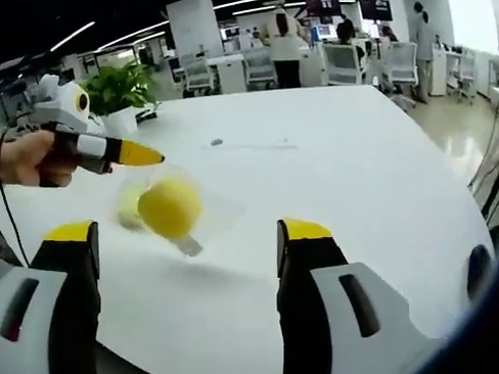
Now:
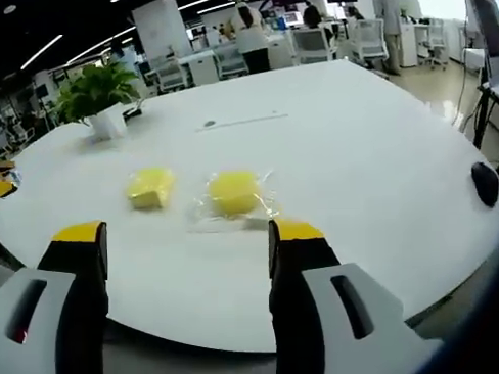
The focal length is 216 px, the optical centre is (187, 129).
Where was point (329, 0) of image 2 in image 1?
[365, 16]
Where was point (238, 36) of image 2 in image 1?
[272, 42]
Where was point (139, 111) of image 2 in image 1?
[154, 115]
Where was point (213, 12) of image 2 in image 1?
[248, 15]
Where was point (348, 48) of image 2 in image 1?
[378, 69]
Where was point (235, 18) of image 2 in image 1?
[271, 24]
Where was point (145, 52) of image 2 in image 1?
[176, 48]
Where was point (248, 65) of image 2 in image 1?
[278, 74]
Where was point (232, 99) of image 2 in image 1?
[247, 116]
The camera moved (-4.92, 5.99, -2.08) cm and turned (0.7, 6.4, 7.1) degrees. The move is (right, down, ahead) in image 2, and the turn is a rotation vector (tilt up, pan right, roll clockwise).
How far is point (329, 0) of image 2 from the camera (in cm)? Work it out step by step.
Same point in image 1: (365, 16)
Lens distortion: too large to triangulate
Depth by eye ≈ 238.2 cm
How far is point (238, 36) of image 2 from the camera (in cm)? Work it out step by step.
Same point in image 1: (272, 42)
Lens distortion: too large to triangulate
Depth by eye ≈ 266.9 cm
